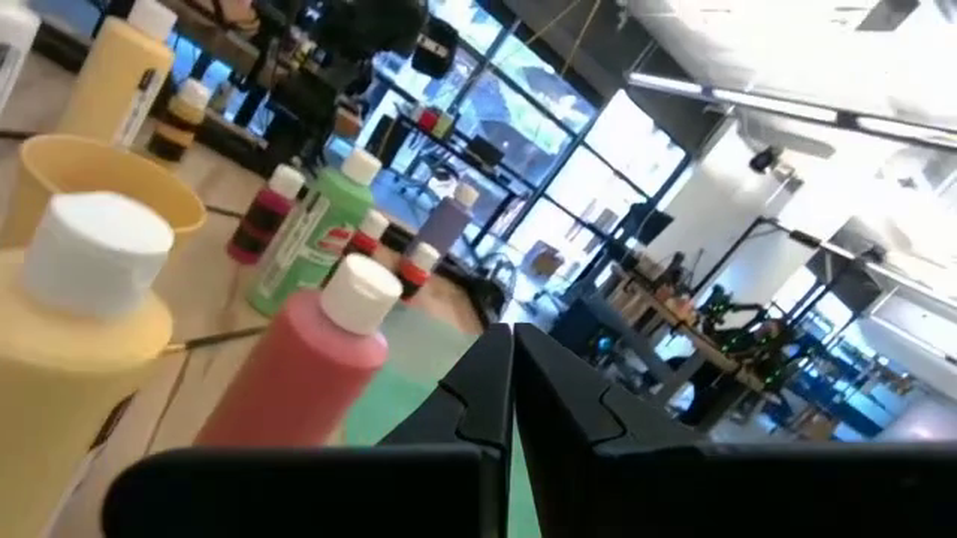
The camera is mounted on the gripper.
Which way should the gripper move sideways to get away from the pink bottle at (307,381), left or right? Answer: right
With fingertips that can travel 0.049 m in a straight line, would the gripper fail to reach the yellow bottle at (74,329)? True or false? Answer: True.
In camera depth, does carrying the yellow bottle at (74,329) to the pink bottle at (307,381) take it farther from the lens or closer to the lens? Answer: farther
